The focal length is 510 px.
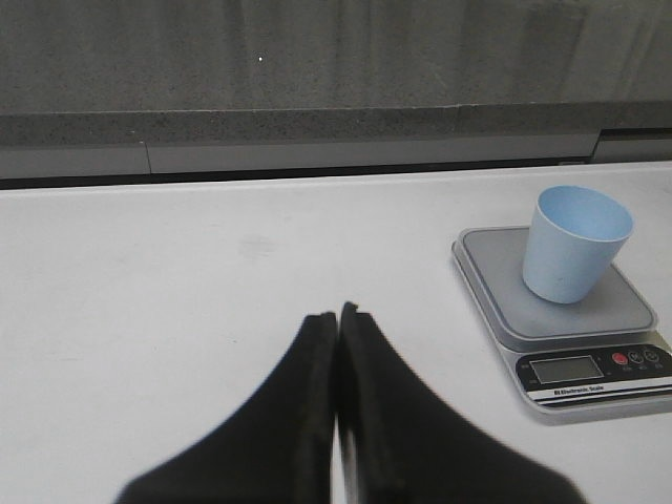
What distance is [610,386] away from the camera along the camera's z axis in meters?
0.407

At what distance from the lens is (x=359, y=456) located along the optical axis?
0.080 metres

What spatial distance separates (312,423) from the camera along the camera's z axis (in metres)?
0.074

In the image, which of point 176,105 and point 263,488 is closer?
point 263,488

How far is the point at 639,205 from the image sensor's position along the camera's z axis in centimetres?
64.2

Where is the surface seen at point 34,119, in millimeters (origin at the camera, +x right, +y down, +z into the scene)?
(-324, -117, 556)

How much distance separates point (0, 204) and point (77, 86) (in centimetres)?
16.0

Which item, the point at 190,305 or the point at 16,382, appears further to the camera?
the point at 190,305

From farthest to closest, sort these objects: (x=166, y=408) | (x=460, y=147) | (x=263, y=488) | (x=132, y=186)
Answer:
(x=460, y=147) → (x=132, y=186) → (x=166, y=408) → (x=263, y=488)

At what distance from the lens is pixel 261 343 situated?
0.447 metres

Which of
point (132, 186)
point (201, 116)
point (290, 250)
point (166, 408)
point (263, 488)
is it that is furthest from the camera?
point (132, 186)

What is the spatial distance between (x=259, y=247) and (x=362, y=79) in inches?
10.77

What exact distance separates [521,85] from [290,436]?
69.3 cm

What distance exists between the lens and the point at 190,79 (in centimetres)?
64.2

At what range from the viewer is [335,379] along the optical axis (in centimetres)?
10.8

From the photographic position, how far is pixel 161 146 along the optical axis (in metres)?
0.610

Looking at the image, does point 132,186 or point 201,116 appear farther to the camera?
point 132,186

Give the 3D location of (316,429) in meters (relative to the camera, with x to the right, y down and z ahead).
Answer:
(-0.003, 0.029, 0.074)

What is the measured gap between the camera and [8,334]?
442 millimetres

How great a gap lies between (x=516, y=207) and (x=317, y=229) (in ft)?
0.803

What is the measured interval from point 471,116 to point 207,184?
33.5cm

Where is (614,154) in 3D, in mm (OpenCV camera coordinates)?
(388, -103, 725)

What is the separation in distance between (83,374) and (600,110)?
64.5cm
